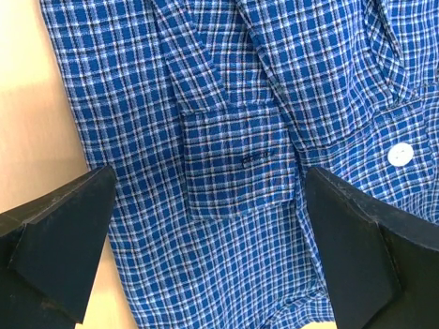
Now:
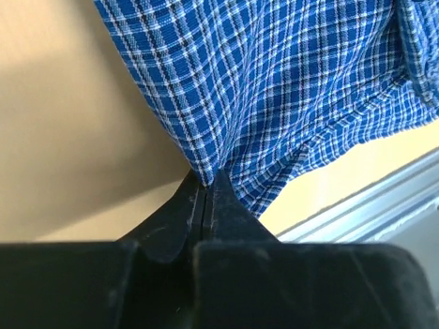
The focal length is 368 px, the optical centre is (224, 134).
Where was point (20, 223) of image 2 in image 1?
out of view
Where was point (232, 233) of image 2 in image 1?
on the gripper
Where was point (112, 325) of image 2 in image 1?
on the gripper
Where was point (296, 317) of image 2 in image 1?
on the gripper
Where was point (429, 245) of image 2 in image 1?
out of view
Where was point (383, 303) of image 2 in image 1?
on the gripper
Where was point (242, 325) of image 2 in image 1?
on the gripper
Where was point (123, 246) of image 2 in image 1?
on the gripper
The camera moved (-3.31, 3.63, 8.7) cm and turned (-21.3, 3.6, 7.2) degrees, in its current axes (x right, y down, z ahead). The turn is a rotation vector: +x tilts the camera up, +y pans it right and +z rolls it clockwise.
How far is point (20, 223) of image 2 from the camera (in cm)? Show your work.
Match in image 1: out of view, so can't triangulate
Depth: about 12.9 cm
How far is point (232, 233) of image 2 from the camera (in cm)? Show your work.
Match in image 1: it moves with the camera, so can't triangulate
Depth: about 8.1 cm
